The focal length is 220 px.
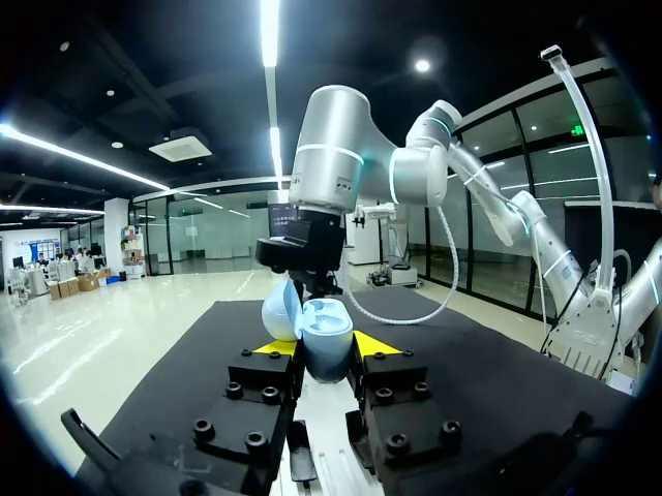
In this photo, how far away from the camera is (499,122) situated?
1788 mm

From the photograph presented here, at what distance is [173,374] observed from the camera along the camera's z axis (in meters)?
0.25

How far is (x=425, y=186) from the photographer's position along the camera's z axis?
274mm

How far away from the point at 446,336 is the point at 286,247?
35.6 cm

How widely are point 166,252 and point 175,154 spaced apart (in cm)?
285.9

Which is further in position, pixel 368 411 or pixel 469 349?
pixel 469 349

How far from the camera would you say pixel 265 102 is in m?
2.24

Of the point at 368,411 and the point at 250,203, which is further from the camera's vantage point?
the point at 250,203

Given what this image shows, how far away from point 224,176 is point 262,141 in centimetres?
182.0

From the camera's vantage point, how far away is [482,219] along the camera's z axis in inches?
94.13

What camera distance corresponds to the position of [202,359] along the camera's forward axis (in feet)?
1.06

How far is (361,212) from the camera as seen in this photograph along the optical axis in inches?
138.91

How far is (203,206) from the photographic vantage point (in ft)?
14.90

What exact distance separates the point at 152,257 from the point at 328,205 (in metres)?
6.10

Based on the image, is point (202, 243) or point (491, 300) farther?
point (202, 243)

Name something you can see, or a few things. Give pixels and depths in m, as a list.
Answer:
- case (329, 350): 0.097 m

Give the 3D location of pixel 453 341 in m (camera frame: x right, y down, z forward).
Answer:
(0.231, 0.174, 0.351)

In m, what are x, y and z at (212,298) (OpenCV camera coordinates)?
(-1.781, 0.681, 2.792)
